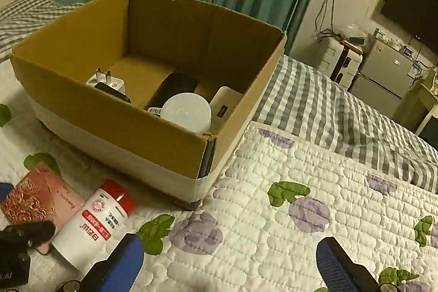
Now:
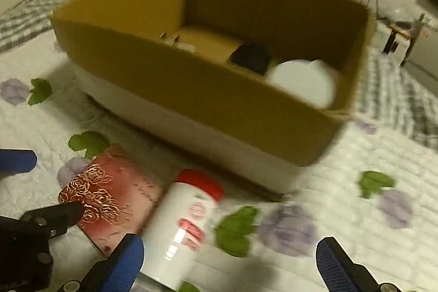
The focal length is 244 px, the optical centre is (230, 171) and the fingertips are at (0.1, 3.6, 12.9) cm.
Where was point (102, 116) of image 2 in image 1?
[51, 139]
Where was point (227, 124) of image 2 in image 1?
[133, 147]
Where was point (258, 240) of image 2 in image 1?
[169, 241]
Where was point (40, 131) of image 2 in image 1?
[2, 153]
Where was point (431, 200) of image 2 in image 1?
[351, 205]
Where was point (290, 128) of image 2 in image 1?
[176, 149]
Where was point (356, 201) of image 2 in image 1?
[267, 208]
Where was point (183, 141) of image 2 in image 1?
[108, 160]
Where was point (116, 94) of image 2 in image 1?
[59, 122]
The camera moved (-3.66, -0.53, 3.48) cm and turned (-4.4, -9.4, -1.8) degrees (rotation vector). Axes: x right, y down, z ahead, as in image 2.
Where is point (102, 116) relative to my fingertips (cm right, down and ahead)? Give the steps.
Same point in image 1: (51, 139)
Lens distortion: too large to triangulate
Depth by eye ≈ 20.4 cm
Right of the camera ≈ -12.1 cm
Down from the camera ≈ -5.2 cm
Offset = (right, down, depth) − fingertips = (-12.1, -5.2, 20.4) − (0.1, 3.6, 12.9) = (-12.2, -8.8, 7.5) cm
Between the fingers? no
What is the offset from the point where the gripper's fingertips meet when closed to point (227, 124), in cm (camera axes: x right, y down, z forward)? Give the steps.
Same point in image 1: (133, 147)
Lens distortion: too large to triangulate
Depth by eye ≈ 12.8 cm
Right of the camera = (x − centre x) × depth / focal length = (227 − 230) × 12.8 / 244 = -0.2 cm
Down from the camera = (y − centre y) × depth / focal length = (124 − 171) × 12.8 / 244 = -2.5 cm
Offset = (right, down, depth) − fingertips = (-0.2, -2.5, 12.8) − (0.1, 3.6, 12.9) = (-0.3, -6.1, -0.1) cm
Between the fingers? no
